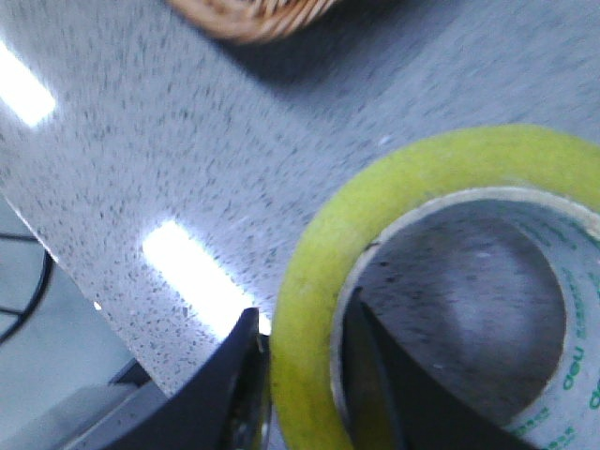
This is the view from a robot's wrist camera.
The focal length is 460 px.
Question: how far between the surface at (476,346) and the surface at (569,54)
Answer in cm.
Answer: 15.2 cm

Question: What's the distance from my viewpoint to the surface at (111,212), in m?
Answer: 0.230 m

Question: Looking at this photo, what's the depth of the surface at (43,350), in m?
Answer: 1.122 m

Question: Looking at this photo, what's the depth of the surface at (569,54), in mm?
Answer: 231 mm

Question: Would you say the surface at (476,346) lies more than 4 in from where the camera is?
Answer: yes

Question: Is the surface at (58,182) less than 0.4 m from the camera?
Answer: yes

